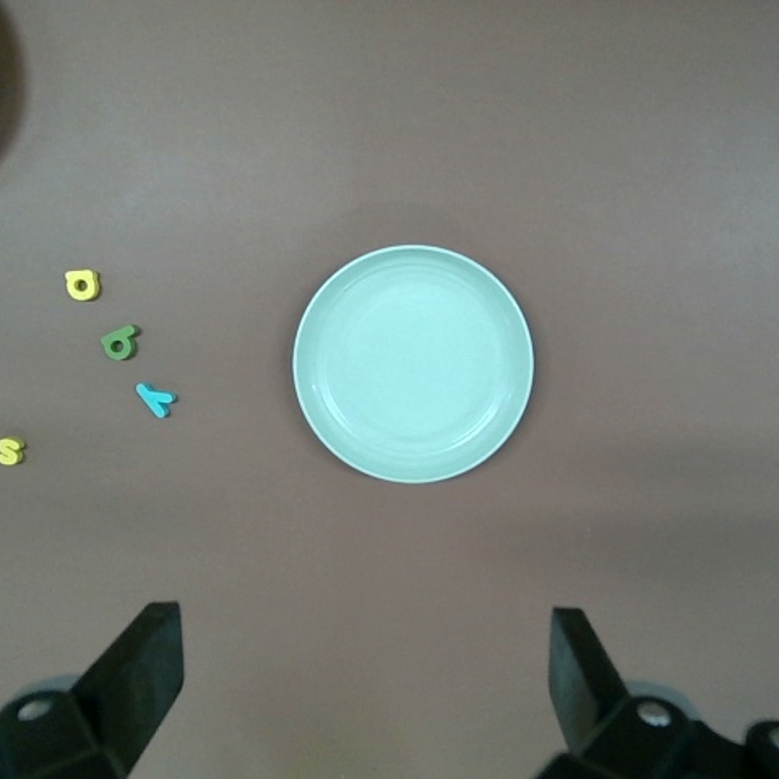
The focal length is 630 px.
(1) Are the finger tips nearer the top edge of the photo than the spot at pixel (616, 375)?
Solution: no
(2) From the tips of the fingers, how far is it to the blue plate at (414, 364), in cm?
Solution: 38.4
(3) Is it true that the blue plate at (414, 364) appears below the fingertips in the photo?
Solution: no
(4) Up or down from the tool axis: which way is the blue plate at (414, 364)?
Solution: up
